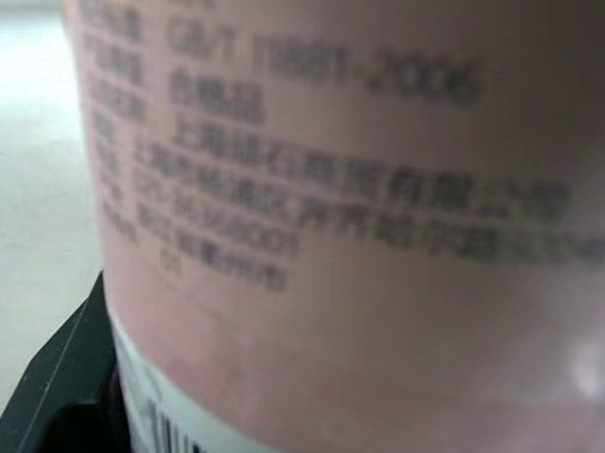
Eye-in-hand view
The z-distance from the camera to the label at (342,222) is 2in.
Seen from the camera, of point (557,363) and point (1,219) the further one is point (1,219).
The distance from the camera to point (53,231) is 5in.
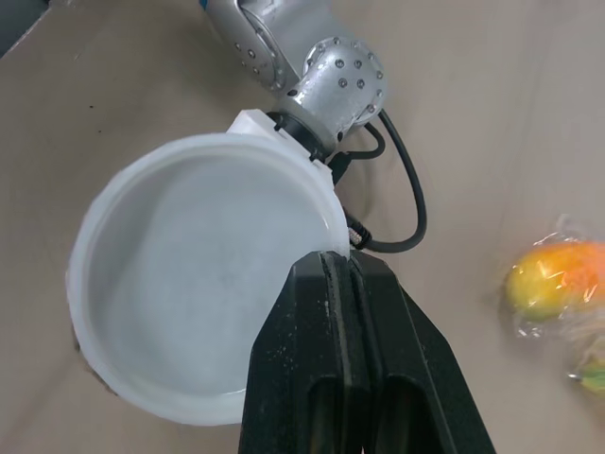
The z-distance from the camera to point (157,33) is 9in.
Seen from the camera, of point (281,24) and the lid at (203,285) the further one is point (281,24).
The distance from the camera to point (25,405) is 7in.
